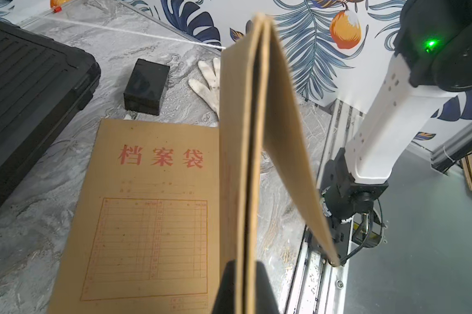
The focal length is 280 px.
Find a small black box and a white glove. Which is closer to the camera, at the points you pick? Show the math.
Small black box: pixel (145, 90), depth ≈ 55.1 cm
White glove: pixel (211, 95), depth ≈ 64.1 cm
Depths: 55.1 < 64.1
Answer: small black box
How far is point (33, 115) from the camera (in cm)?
42.0
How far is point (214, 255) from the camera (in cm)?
44.2
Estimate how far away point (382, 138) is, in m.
0.368
